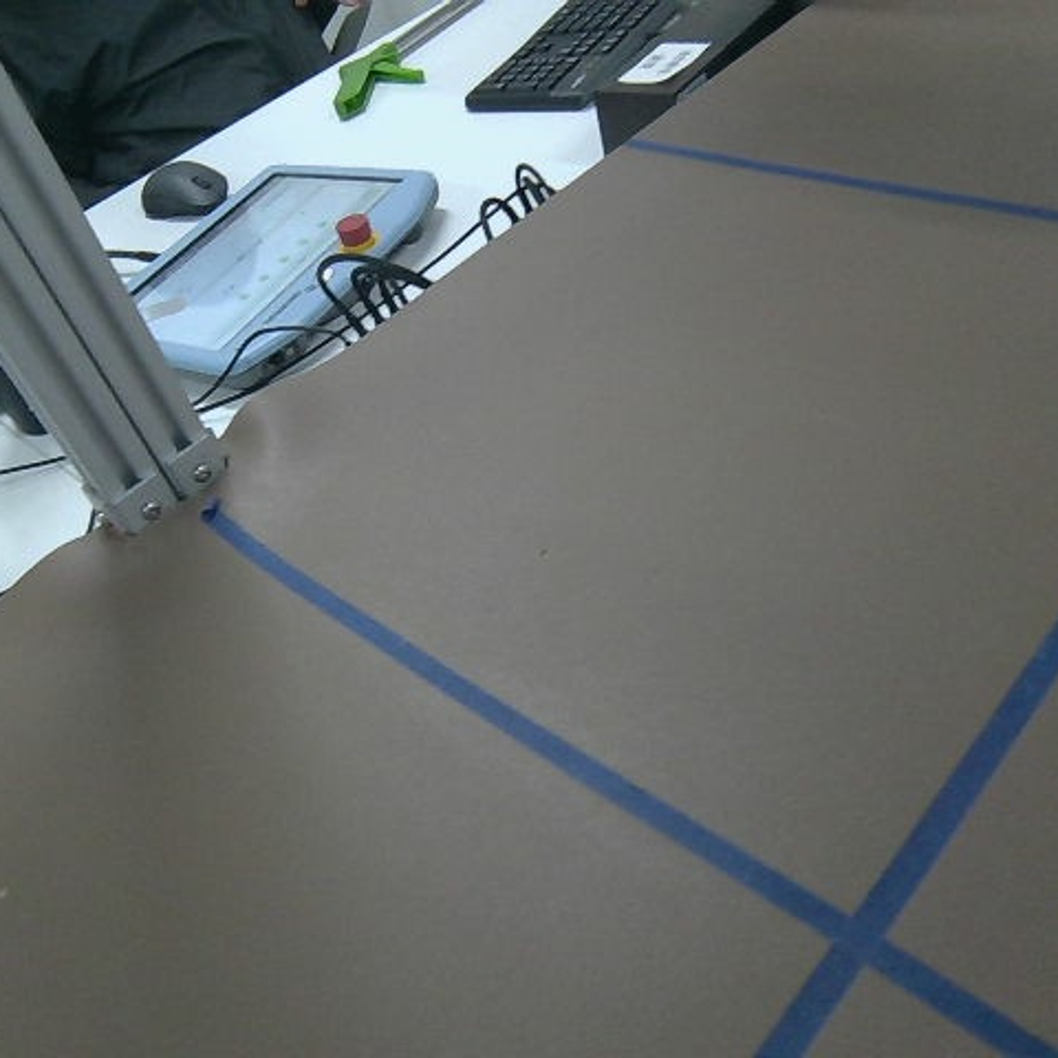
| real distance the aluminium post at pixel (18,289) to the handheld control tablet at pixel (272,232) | 466 millimeters |
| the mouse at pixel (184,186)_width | 88 millimeters |
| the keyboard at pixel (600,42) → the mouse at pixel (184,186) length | 442 millimeters |
